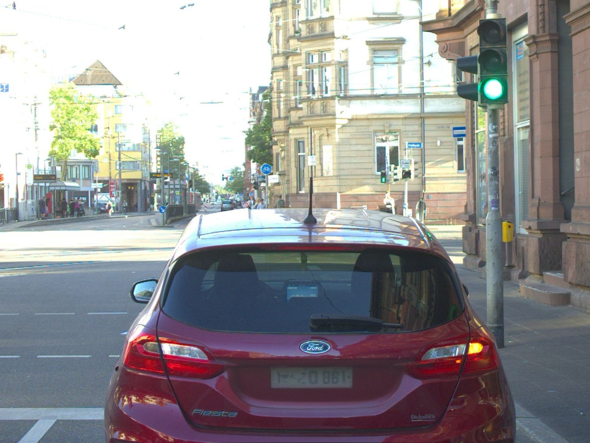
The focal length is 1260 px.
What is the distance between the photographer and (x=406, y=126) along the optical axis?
6235 centimetres

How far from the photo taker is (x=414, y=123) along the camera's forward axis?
204 feet

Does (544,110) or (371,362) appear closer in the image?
(371,362)

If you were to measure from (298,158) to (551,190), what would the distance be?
60342 millimetres

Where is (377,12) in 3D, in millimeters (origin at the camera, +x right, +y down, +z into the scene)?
(4087, -10238, 62326)

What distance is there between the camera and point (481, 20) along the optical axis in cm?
2298

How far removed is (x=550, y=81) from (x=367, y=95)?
4549cm

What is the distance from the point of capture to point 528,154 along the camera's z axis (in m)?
19.5

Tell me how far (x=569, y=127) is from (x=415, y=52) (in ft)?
150

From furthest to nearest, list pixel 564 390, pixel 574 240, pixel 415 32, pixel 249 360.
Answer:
pixel 415 32 > pixel 574 240 > pixel 564 390 > pixel 249 360

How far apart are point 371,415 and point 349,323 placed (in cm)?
35

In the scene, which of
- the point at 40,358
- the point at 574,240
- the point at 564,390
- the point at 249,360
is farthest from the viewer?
the point at 574,240

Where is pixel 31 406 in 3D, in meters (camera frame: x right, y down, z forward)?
(-1.95, 1.36, 9.41)

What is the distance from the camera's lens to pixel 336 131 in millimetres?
62943

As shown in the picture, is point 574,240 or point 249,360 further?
point 574,240

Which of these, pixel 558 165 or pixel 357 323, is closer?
pixel 357 323

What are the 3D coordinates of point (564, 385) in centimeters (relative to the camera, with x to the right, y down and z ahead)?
(206, 125, 964)

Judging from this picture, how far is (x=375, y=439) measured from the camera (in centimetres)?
465

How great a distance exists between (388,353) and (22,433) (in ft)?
14.1

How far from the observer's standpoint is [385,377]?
15.3ft

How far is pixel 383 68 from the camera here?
62.4 metres

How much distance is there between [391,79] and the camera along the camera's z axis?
62.9 m

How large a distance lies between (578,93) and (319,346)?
13129 mm
